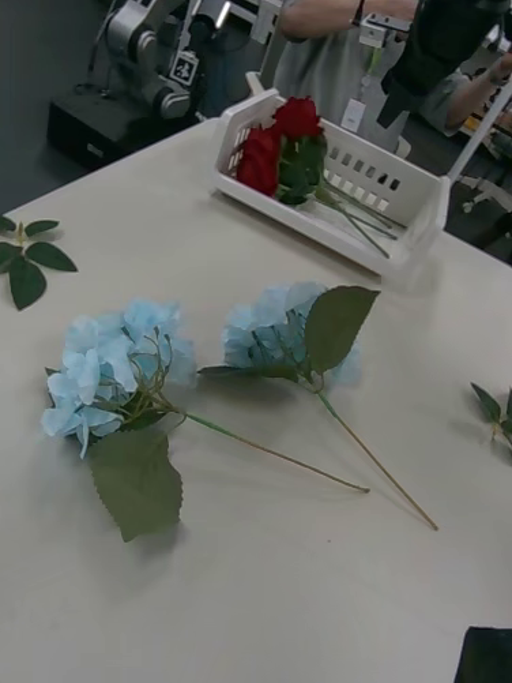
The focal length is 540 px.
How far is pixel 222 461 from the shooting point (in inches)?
18.66

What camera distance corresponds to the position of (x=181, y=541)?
1.313 ft

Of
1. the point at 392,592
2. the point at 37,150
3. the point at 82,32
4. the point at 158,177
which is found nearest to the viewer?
the point at 392,592

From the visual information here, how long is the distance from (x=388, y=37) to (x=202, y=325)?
48.3 cm

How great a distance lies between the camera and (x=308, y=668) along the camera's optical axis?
1.193 ft

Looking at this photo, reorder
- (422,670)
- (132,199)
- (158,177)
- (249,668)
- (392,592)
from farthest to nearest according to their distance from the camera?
(158,177), (132,199), (392,592), (422,670), (249,668)

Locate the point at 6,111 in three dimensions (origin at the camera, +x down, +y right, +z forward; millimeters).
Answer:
(-1051, -1140, 2434)

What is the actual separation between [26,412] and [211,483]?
0.167 m

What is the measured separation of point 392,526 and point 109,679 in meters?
0.285

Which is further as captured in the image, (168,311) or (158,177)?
(158,177)

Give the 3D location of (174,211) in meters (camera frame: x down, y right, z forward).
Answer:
(-0.186, -0.117, 0.779)

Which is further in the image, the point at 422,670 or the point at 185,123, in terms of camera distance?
the point at 185,123

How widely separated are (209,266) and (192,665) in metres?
0.484

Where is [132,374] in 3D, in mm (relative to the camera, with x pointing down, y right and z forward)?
(26, -97, 415)

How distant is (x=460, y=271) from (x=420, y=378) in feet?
1.291

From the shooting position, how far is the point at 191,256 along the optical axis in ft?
2.319

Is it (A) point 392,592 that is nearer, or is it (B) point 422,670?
(B) point 422,670

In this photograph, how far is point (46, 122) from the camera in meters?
2.501

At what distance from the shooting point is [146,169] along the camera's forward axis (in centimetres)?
84.4

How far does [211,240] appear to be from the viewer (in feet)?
2.482

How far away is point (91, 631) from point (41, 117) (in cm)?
267.3

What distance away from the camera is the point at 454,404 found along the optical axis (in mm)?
682

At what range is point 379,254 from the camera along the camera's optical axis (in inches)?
35.79
